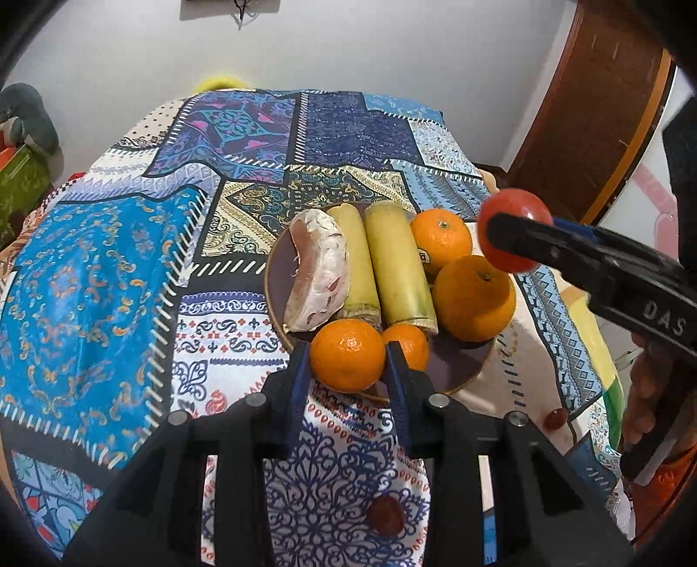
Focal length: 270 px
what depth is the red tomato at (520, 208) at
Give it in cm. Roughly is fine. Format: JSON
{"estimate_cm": 11}

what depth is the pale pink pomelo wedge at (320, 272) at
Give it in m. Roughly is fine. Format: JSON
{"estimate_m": 0.15}

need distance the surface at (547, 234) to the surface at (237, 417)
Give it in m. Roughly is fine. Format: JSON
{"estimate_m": 0.14}

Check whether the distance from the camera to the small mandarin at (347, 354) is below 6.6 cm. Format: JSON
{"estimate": false}

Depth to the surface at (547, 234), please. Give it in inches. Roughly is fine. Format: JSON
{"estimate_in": 4}

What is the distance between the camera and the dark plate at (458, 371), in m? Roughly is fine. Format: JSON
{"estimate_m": 0.17}

